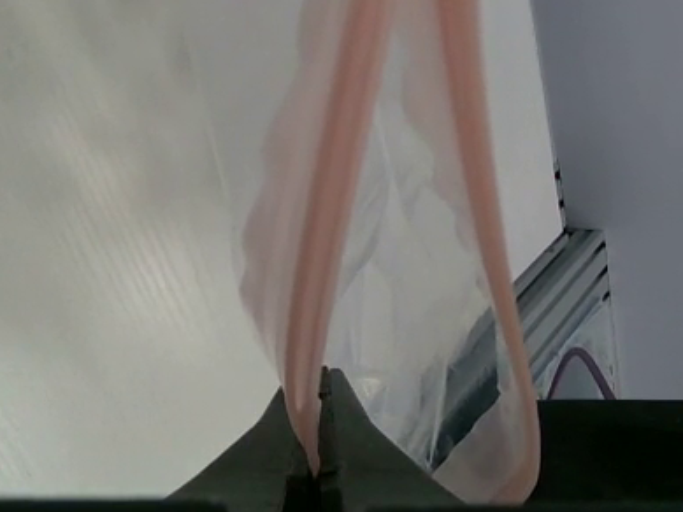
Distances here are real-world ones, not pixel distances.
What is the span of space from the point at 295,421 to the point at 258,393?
0.280 m

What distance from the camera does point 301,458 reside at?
0.092 meters

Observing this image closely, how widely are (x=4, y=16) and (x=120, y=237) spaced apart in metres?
0.099

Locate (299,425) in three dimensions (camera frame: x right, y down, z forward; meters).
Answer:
(-0.007, 0.026, 0.104)

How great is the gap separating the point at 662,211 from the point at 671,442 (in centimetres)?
59.2

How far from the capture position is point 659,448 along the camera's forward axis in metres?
0.139

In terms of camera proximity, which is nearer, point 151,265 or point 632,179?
point 151,265

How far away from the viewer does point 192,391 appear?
344 millimetres

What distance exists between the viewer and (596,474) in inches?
5.90

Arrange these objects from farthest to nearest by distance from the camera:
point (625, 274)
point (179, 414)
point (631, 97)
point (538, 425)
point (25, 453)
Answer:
point (625, 274) → point (631, 97) → point (179, 414) → point (25, 453) → point (538, 425)

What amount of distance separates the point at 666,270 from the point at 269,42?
510mm

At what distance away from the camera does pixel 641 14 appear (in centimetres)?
59.8

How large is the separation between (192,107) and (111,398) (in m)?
0.143

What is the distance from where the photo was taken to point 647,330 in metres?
0.740

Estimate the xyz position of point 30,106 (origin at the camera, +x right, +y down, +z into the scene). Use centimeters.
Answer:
(-12.5, -6.0, 27.5)

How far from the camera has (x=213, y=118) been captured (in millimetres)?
342

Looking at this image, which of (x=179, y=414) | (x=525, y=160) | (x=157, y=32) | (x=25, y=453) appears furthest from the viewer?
(x=525, y=160)

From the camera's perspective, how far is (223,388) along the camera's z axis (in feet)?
1.180

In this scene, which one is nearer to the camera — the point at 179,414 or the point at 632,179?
the point at 179,414

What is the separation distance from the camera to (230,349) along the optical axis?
361 mm

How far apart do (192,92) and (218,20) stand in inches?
1.56

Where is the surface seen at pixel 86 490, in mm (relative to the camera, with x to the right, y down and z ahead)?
(-116, 107, 304)

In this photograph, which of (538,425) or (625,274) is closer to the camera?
(538,425)
